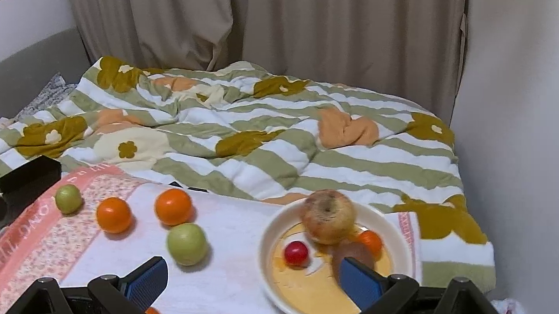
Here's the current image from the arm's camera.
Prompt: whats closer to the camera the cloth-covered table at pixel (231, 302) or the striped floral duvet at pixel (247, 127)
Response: cloth-covered table

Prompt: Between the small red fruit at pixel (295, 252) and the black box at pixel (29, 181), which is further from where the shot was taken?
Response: black box

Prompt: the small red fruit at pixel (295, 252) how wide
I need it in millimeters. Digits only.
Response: 31

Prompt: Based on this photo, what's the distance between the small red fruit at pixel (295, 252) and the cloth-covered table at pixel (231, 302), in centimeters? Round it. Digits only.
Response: 10

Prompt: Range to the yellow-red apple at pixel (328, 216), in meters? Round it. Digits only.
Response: 0.35

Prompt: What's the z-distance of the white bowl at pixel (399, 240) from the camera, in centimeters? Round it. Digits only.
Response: 35

